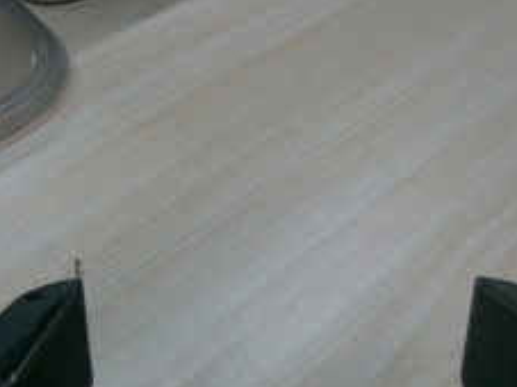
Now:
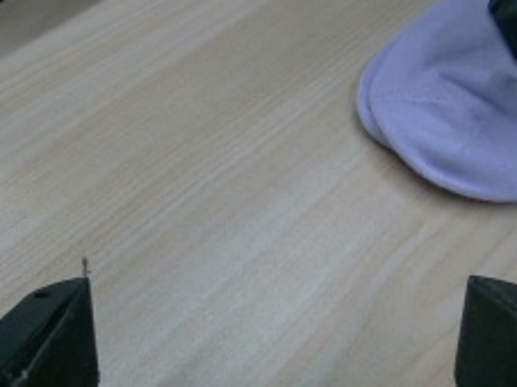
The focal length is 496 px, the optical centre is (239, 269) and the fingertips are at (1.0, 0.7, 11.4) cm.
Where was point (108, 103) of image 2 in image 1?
[212, 77]
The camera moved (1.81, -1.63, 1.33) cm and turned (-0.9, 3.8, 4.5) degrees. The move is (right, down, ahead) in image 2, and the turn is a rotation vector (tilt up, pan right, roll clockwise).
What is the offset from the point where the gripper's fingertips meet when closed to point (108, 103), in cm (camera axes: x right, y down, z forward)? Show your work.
In image 1: (212, 77)
Lens distortion: small
Corrected for the turn = (212, 77) rotated by (0.9, -3.8, -4.5) degrees = (163, 71)
Disparity in x = 163 − 108 = 55 px
Pixels from centre = 163 − 239 = -76 px
Depth = (focal length × move right − pixels from centre × move ahead) ÷ disparity = (496 × 1.81 − (-76) × 1.33) ÷ 55 = (897.76 − (-101.08)) ÷ 55 = 998.84 ÷ 55 = 18.2 cm
Right of the camera = (x − centre x) × depth ÷ focal length = (108 − 239) × 18.2 ÷ 496 = -4.8 cm
Down from the camera = (y − centre y) × depth ÷ focal length = (103 − 269) × 18.2 ÷ 496 = -6.1 cm
From the fingertips = (right, down, depth) − fingertips = (-4.8, -6.1, 18.2) − (1.0, 0.7, 11.4) = (-5.8, -6.8, 6.8) cm
Between the fingers? no
